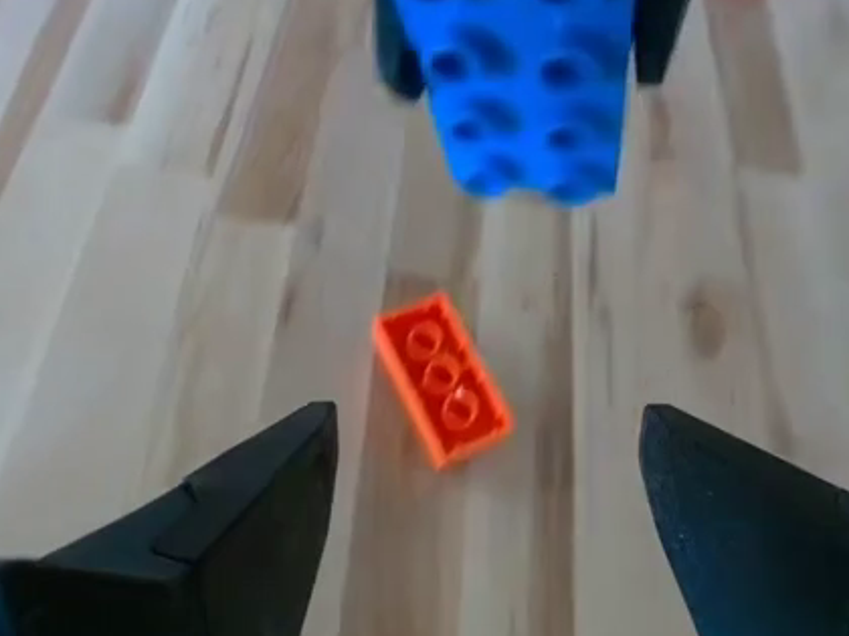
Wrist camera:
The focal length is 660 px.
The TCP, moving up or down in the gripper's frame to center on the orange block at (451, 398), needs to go 61 millimeters down.
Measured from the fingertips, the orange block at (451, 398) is 149 millimeters away.
